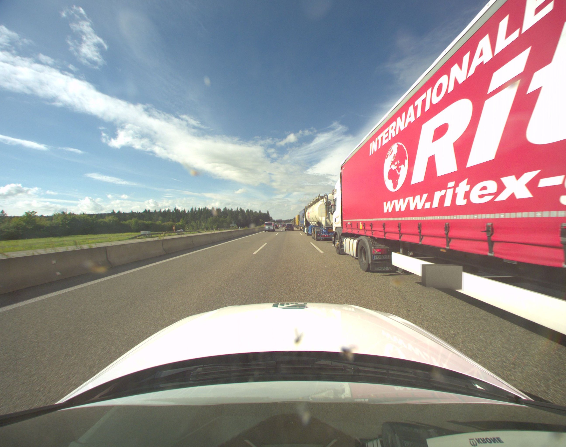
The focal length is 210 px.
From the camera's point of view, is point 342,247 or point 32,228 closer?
point 342,247

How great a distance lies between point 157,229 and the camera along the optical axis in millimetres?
67478

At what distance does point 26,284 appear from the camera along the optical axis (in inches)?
212

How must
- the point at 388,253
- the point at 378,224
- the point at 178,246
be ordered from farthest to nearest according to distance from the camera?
1. the point at 178,246
2. the point at 378,224
3. the point at 388,253

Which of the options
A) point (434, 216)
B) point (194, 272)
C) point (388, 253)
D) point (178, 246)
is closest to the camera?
point (434, 216)

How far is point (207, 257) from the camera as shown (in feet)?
33.3

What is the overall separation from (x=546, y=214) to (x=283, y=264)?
662 cm

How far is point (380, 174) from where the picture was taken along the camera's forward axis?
17.2 feet

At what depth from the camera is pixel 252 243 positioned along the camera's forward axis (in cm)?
1682

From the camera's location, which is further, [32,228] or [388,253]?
[32,228]

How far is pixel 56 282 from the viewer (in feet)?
19.2

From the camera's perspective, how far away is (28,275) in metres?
5.57

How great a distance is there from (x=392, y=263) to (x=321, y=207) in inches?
454

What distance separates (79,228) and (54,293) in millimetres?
67801

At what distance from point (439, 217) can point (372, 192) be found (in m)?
2.53

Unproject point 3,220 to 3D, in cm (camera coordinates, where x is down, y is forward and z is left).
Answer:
(-27, 4774, 6398)

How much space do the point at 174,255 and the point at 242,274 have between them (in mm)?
6095

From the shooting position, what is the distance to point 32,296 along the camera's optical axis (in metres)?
4.64

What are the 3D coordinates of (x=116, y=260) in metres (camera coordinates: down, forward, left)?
(1.48, 8.32, 6.69)

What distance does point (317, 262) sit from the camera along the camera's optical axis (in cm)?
821

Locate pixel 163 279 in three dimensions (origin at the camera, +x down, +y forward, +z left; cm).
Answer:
(160, 592, 345)

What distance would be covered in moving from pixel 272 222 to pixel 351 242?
33879mm

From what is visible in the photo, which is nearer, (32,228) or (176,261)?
(176,261)
